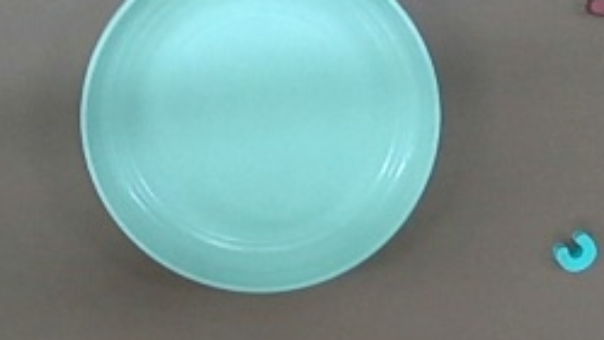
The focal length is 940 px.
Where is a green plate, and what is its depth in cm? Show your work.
Location: (263, 117)
Edges: (81, 117), (442, 117)
Span in pixels = 442 - 81 = 361 px
Real span: about 19.9 cm
Depth = focal length * real span / span in pixels = 940 * 19.9 / 361 = 51.8 cm
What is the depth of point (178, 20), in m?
0.52
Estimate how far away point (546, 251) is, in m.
0.58
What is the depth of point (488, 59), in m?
0.55
